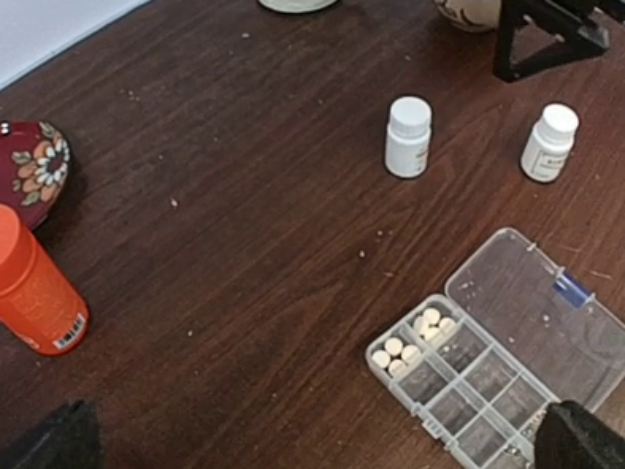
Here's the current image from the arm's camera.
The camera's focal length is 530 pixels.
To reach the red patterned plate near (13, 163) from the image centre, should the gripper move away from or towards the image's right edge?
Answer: Away from
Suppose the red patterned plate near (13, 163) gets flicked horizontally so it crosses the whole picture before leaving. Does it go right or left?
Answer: Right
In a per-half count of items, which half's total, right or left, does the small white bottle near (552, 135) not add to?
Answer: Left
